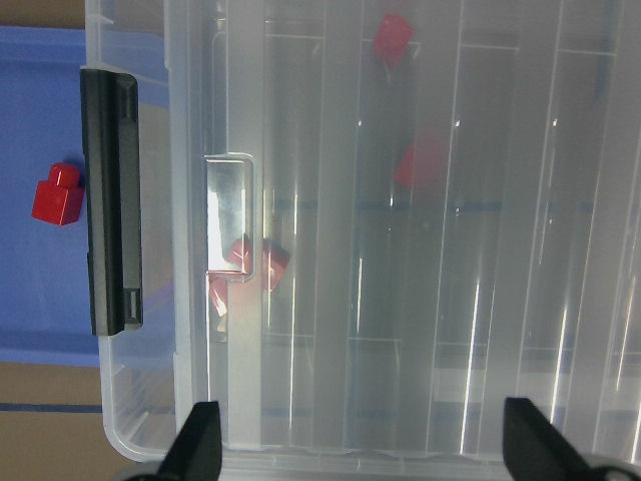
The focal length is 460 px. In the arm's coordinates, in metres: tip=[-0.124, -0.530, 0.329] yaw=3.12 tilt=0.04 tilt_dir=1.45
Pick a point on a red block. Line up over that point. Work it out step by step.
Red block: pixel (58, 194)
Going straight down, the gripper lands at: (338, 251)
Gap right in the picture ≈ -0.275 m
Gap up in the picture ≈ 0.065 m
Picture right, in the arm's axes = (cos(yaw), sin(yaw)) = (cos(3.12), sin(3.12)) = (-1.000, 0.022)
Picture up, in the arm's axes = (-sin(yaw), cos(yaw)) = (-0.022, -1.000)
Move = gap right · picture right + gap up · picture up = -0.275 · (-1.000, 0.022) + 0.065 · (-0.022, -1.000) = (0.274, -0.071) m
New position = tip + move = (-0.124, -0.530) + (0.274, -0.071) = (0.150, -0.601) m
Distance to move = √(0.274² + (-0.071)²) = 0.283 m
Lined up to begin with (within 0.02 m)? 0.283 ≥ 0.02, so no
